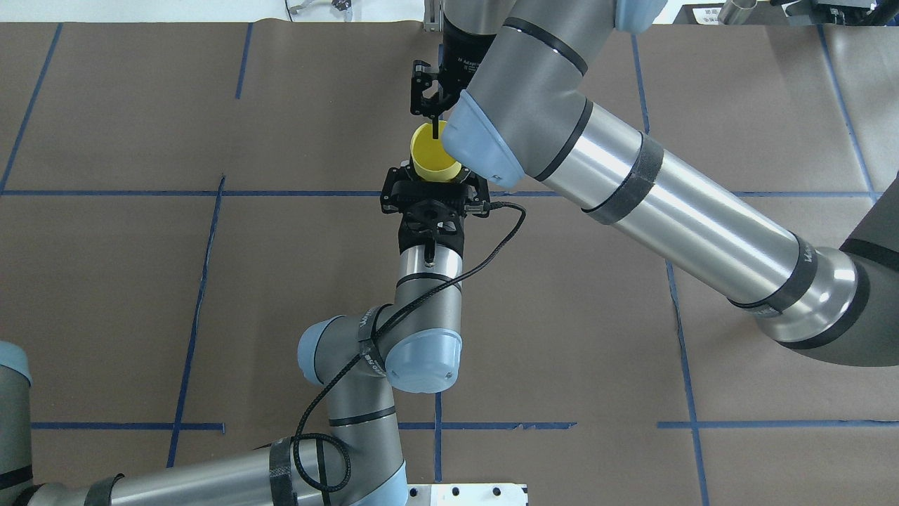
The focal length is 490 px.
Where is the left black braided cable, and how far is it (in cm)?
(307, 405), 76.4 cm
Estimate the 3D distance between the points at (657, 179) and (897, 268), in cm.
22.5
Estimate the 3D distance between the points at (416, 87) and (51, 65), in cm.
90.2
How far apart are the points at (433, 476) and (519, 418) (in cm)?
15.6
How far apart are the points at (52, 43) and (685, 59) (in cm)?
131.2
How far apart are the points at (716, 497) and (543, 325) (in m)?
0.352
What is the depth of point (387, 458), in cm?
52.8
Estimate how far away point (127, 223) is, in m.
0.869
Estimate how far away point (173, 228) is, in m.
0.866
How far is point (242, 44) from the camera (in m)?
1.020
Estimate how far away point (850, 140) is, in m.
0.940
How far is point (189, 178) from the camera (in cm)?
90.2
